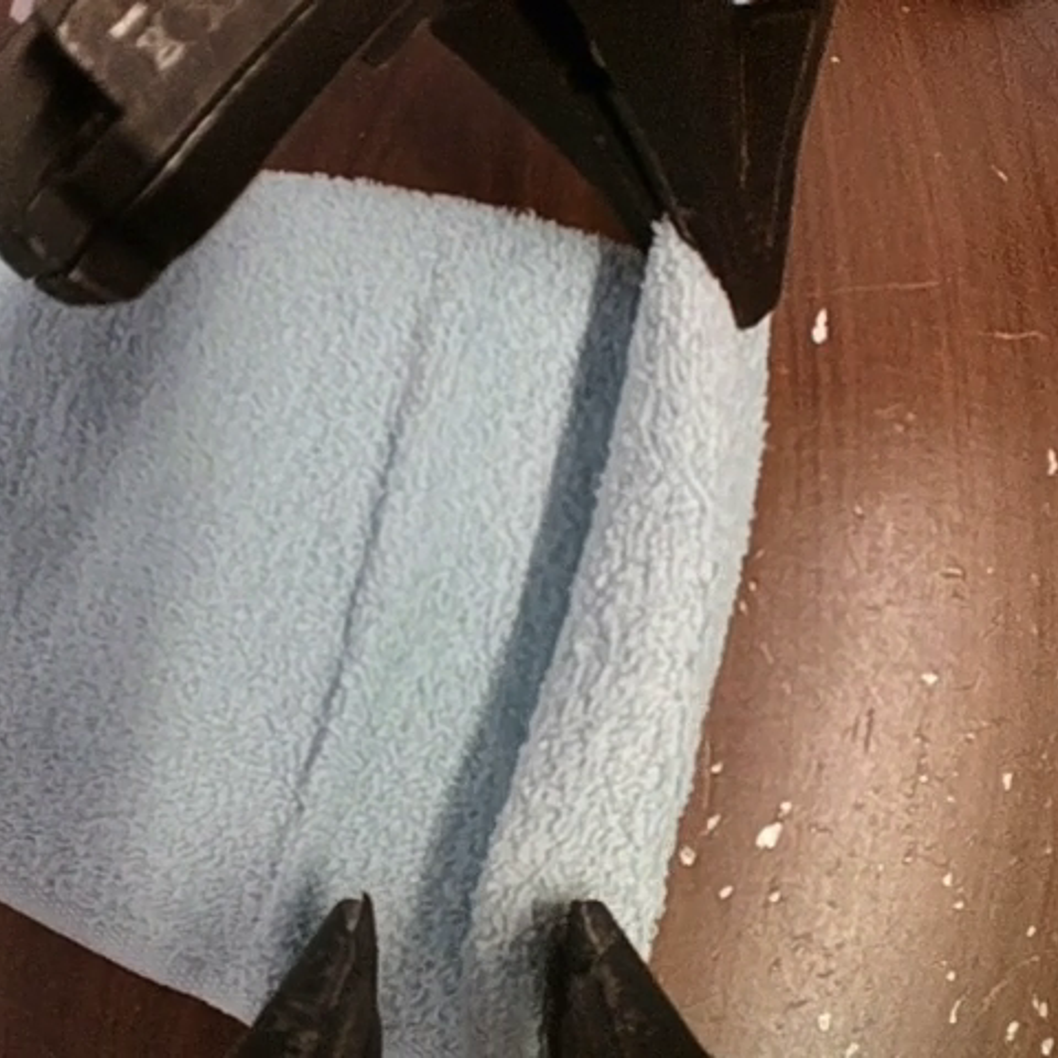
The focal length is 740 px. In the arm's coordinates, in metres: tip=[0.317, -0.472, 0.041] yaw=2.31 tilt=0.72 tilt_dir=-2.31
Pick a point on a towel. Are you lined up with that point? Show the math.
Towel: pixel (292, 583)
Going straight down, the gripper lands at: (469, 931)
Gap right in the picture ≈ -0.031 m
Gap up in the picture ≈ 0.054 m
Picture right, in the arm's axes = (cos(yaw), sin(yaw)) = (cos(2.31), sin(2.31)) = (-0.674, 0.739)
Picture up, in the arm's axes = (-sin(yaw), cos(yaw)) = (-0.739, -0.674)
Move = gap right · picture right + gap up · picture up = -0.031 · (-0.674, 0.739) + 0.054 · (-0.739, -0.674) = (-0.019, -0.059) m
Goal = tip + move = (0.317, -0.472) + (-0.019, -0.059) = (0.298, -0.531) m
Distance to move = √((-0.019)² + (-0.059)²) = 0.062 m
Lined up (within 0.02 m)? 0.062 ≥ 0.02, so no
